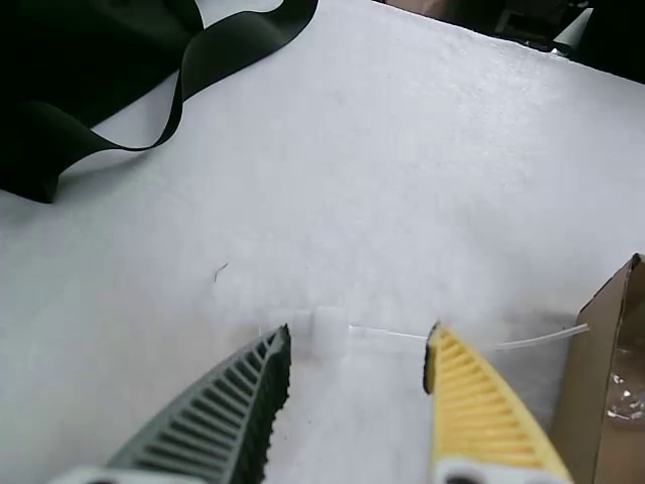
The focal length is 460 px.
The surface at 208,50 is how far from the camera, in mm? 300
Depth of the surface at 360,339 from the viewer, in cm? 22.0
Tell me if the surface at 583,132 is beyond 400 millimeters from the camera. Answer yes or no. no
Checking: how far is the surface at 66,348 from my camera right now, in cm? 20.9
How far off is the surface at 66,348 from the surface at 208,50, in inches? 7.9
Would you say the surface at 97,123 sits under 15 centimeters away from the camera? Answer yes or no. no
